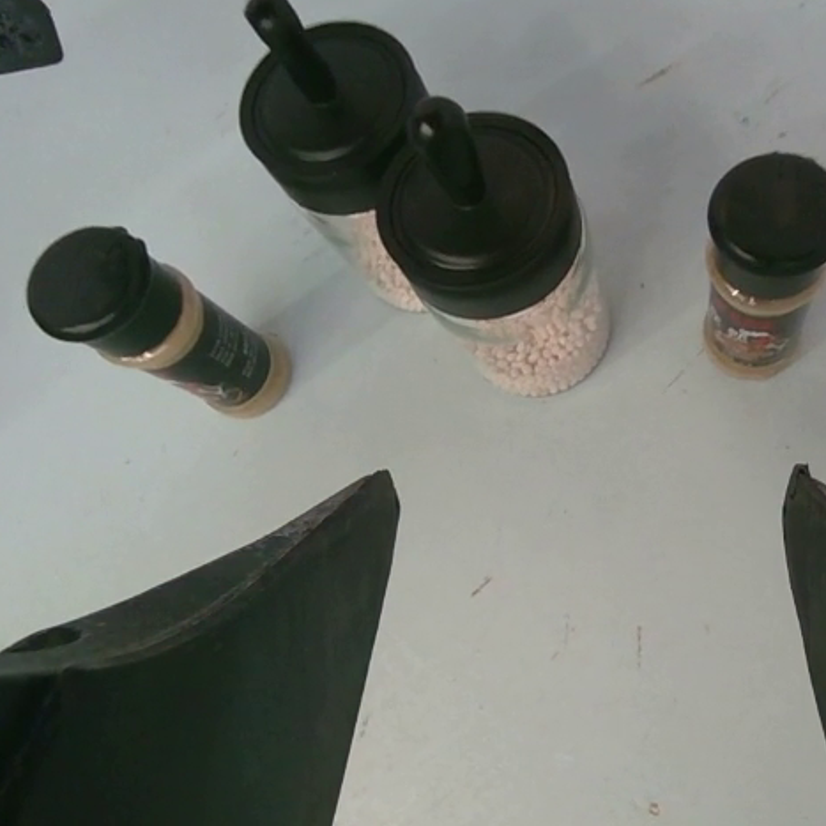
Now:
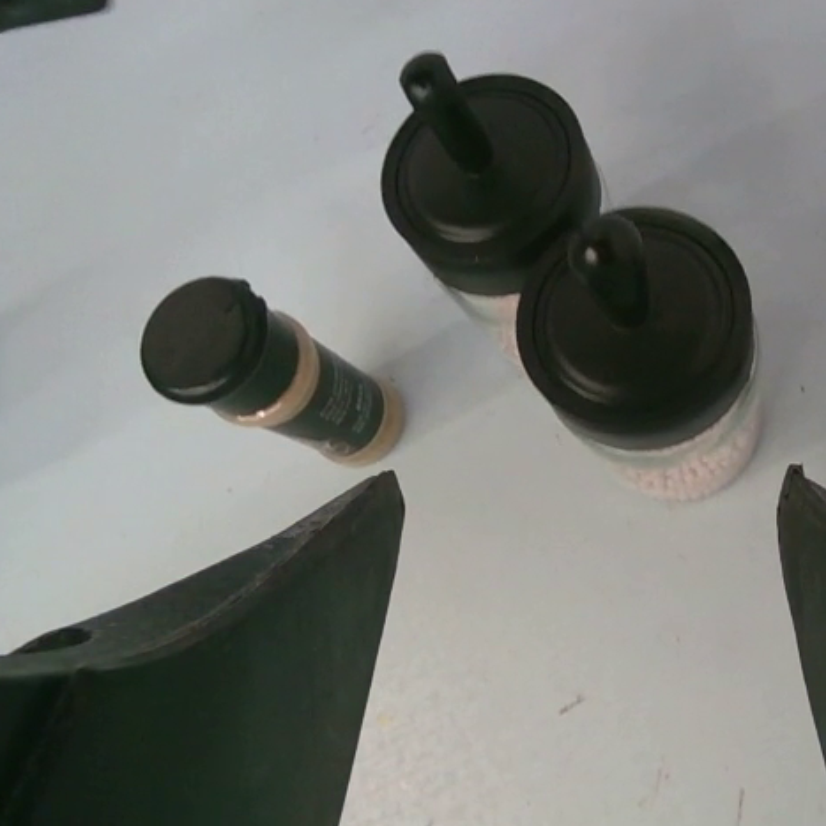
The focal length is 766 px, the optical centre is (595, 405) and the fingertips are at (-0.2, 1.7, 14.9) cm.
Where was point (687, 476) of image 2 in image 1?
[550, 361]
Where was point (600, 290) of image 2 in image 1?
[439, 165]
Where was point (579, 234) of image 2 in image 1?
[413, 118]
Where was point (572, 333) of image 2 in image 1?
[425, 224]
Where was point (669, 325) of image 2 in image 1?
[504, 202]
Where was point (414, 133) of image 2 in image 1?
[266, 76]
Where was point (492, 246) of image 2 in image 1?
[345, 162]
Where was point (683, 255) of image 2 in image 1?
[510, 146]
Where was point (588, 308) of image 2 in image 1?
[434, 194]
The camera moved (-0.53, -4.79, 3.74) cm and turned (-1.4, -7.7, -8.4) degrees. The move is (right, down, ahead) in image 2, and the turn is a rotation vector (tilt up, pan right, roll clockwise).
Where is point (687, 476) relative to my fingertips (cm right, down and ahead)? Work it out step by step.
Match in image 1: (550, 361)
Lens distortion: small
With the camera's turn undone = (550, 361) rotated by (1.4, 7.7, 8.4) degrees = (661, 344)
Disparity in y = 344 − 476 = -132 px
Pixels from centre = 344 − 405 = -61 px
Depth = (focal length × move down − pixels from centre × move ahead) ÷ disparity = (766 × (-4.79) − (-61) × 3.74) ÷ (-132) = (-3669.14 − (-228.14)) ÷ (-132) = -3441 ÷ (-132) = 26.1 cm
Right of the camera = (x − centre x) × depth ÷ focal length = (687 − 595) × 26.1 ÷ 766 = 3.1 cm
Down from the camera = (y − centre y) × depth ÷ focal length = (476 − 405) × 26.1 ÷ 766 = 2.4 cm
Offset = (right, down, depth) − fingertips = (3.1, 2.4, 26.1) − (-0.2, 1.7, 14.9) = (3.3, 0.7, 11.2) cm
Between the fingers? no
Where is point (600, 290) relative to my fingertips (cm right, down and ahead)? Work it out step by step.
Match in image 1: (439, 165)
Lens distortion: small
With the camera's turn undone = (439, 165) rotated by (1.4, 7.7, 8.4) degrees = (580, 135)
Disparity in y = 135 − 290 = -155 px
Pixels from centre = 135 − 405 = -270 px
Depth = (focal length × move down − pixels from centre × move ahead) ÷ disparity = (766 × (-4.79) − (-270) × 3.74) ÷ (-155) = (-3669.14 − (-1009.8)) ÷ (-155) = -2659.34 ÷ (-155) = 17.2 cm
Right of the camera = (x − centre x) × depth ÷ focal length = (600 − 595) × 17.2 ÷ 766 = 0.1 cm
Down from the camera = (y − centre y) × depth ÷ focal length = (290 − 405) × 17.2 ÷ 766 = -2.6 cm
Offset = (right, down, depth) − fingertips = (0.1, -2.6, 17.2) − (-0.2, 1.7, 14.9) = (0.3, -4.3, 2.3) cm
Between the fingers? no
